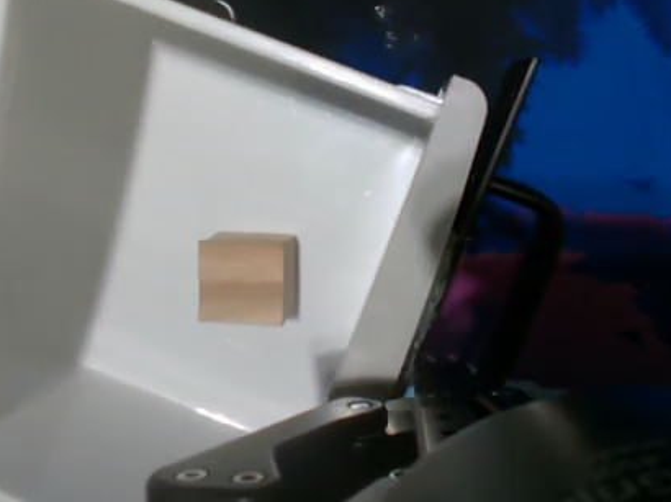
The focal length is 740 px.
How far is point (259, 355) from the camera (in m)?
0.314
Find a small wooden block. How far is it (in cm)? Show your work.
Location: (249, 262)
Opposite edges: (247, 322), (249, 234)
Size in pixels = √((249 − 247)² + (322 − 234)²) = 88 px
Physical size ≈ 3.5 cm
Depth = focal length × physical size / size in pixels = 740 × 3.5 / 88 = 29.4 cm
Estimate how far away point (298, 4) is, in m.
0.373
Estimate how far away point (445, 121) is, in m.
0.183
